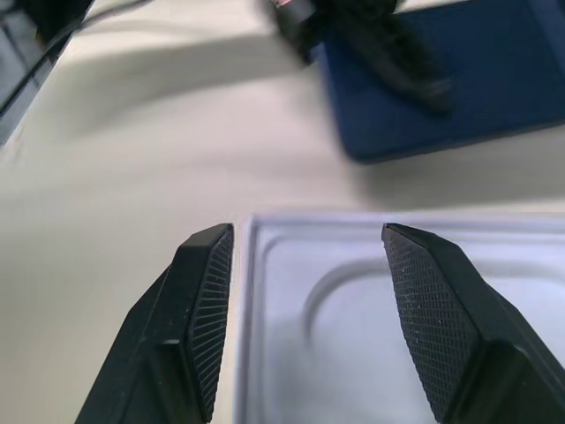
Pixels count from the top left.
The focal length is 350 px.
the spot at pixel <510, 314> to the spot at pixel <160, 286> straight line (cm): 6.4
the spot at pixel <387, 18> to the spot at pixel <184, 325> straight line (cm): 16.8
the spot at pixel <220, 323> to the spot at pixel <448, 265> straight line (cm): 5.0
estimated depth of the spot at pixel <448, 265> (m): 0.069
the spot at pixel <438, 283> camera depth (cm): 7.0
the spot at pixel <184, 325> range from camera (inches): 2.4
